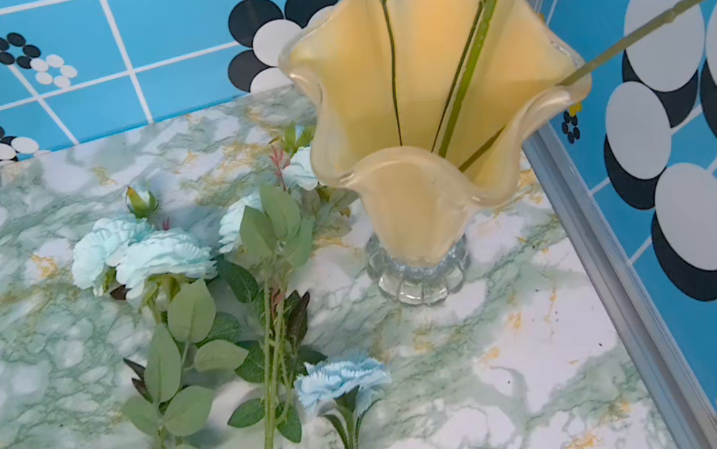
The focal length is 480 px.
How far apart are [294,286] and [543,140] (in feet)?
0.972

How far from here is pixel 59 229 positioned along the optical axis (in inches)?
18.48

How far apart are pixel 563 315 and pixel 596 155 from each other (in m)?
0.163

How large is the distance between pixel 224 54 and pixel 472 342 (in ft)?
1.175

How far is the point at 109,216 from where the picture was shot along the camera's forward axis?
0.473 meters

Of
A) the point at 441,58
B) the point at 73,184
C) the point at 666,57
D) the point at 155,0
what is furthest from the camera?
the point at 73,184

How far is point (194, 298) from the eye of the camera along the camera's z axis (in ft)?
1.223

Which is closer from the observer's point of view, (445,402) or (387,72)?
(387,72)

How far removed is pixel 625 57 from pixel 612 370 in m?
0.235

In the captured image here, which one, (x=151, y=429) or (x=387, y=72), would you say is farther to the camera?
(x=151, y=429)

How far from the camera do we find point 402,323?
41.1cm

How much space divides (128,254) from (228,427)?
153 millimetres

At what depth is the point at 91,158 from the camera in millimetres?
506

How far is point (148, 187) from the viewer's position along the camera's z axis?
48.6 centimetres

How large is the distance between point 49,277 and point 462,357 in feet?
1.272

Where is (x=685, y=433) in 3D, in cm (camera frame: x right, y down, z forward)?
(24.1, 14.4, 37.7)

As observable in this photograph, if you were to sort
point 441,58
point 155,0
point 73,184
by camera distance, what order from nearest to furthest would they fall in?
point 441,58, point 155,0, point 73,184

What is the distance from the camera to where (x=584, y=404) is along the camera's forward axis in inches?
14.86

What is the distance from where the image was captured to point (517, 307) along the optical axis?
0.412 meters

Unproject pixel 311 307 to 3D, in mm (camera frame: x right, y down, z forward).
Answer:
(-41, 66, 420)

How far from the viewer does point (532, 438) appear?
14.50 inches

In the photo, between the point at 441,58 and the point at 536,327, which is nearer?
the point at 441,58

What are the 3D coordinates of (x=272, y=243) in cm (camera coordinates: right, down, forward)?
(-7.1, 1.4, 39.3)
